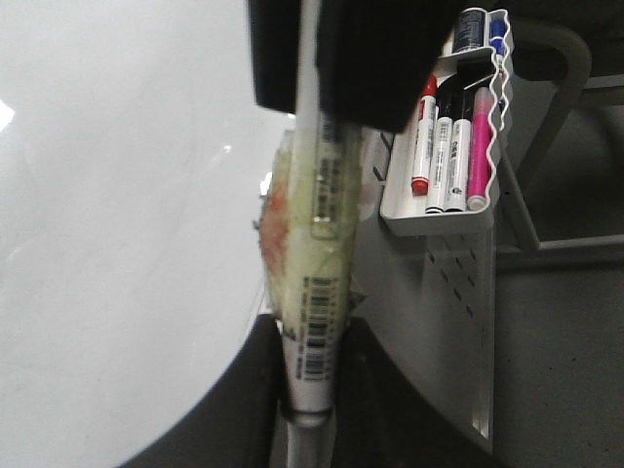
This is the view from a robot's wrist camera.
How far does the spot at (272, 252) lie from the point of view of this shot, in cm? Number only.
=> 11.1
How far does the spot at (324, 51) lie from the point of view of this shot, in cm? Number only.
=> 8.7
How far does the spot at (516, 321) lie from the point of view of this shot, in cm? Number only.
=> 91.8
How far does the spot at (36, 233) lie from the point of view of this shot, in cm? Number only.
=> 18.5
